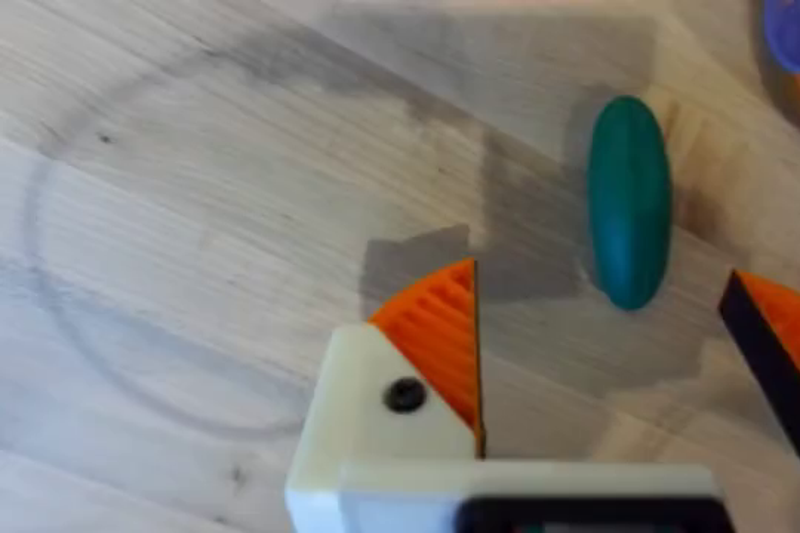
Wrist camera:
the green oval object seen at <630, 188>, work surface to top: 30 mm
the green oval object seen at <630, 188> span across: 31 mm
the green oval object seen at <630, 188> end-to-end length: 87 mm
